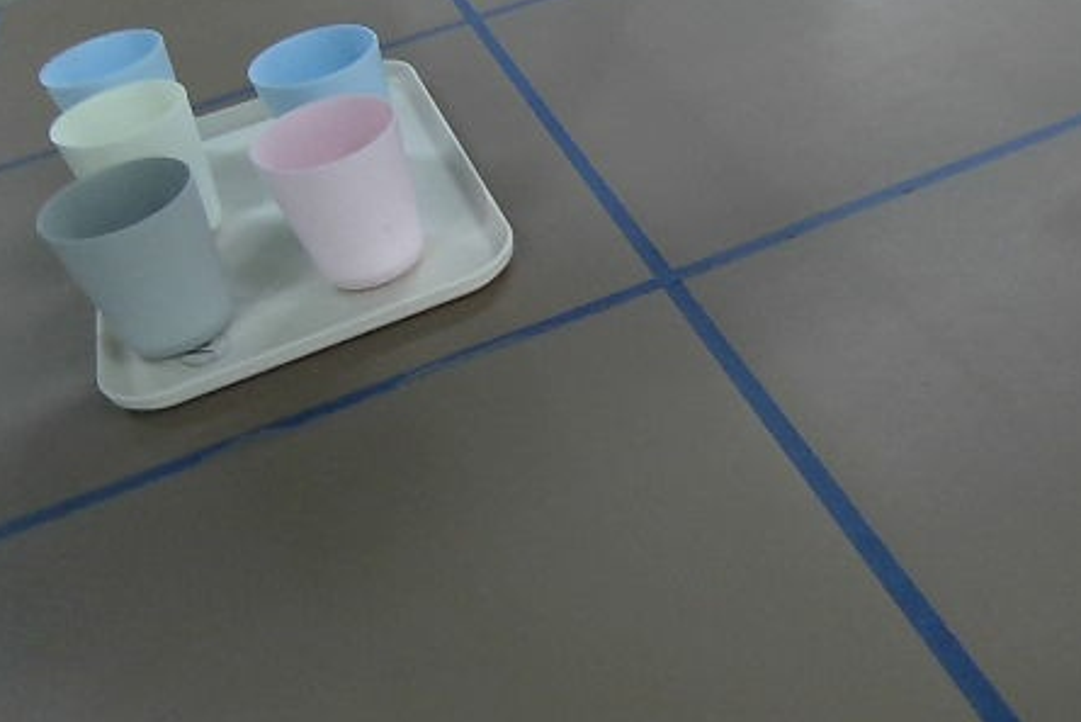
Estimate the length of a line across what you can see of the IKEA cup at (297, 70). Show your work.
Actual span ≈ 8.0 cm
Edges: (248, 78), (380, 57)
Span in pixels = √((380 - 248)² + (78 - 57)²) = 134 px
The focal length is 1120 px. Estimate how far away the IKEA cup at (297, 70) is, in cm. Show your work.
Distance from the camera = focal length × actual span / span in pixels = 1120 × 8.0 / 134 = 66.9 cm
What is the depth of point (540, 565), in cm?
43.6
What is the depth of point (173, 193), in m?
0.58
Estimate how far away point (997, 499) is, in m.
0.42
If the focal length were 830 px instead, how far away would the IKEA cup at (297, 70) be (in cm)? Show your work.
Distance from the camera = focal length × actual span / span in pixels = 830 × 8.0 / 134 = 49.6 cm
